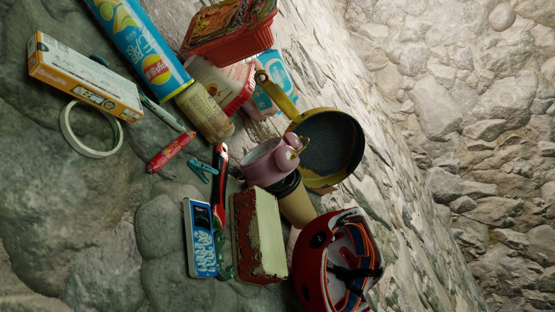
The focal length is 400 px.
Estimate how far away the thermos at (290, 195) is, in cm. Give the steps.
Opposite edges: (280, 180), (307, 224)
Real span across the view ~ 11.2 cm
Span in pixels = sqrt((307 - 280)**2 + (224 - 180)**2) = 52 px
Distance from the camera = focal length * real span / span in pixels = 400 * 11.2 / 52 = 86.2 cm
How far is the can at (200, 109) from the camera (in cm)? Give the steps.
Opposite edges: (185, 89), (225, 139)
Real span across the view ~ 12.0 cm
Span in pixels = sqrt((225 - 185)**2 + (139 - 89)**2) = 64 px
Distance from the camera = focal length * real span / span in pixels = 400 * 12.0 / 64 = 75.0 cm
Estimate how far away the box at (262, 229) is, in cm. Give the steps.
Opposite edges: (249, 187), (264, 285)
Real span across the view ~ 18.0 cm
Span in pixels = sqrt((264 - 249)**2 + (285 - 187)**2) = 99 px
Distance from the camera = focal length * real span / span in pixels = 400 * 18.0 / 99 = 72.7 cm
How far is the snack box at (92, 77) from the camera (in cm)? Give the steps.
Opposite edges: (27, 49), (143, 107)
Real span across the view ~ 17.7 cm
Span in pixels = sqrt((143 - 27)**2 + (107 - 49)**2) = 130 px
Distance from the camera = focal length * real span / span in pixels = 400 * 17.7 / 130 = 54.5 cm
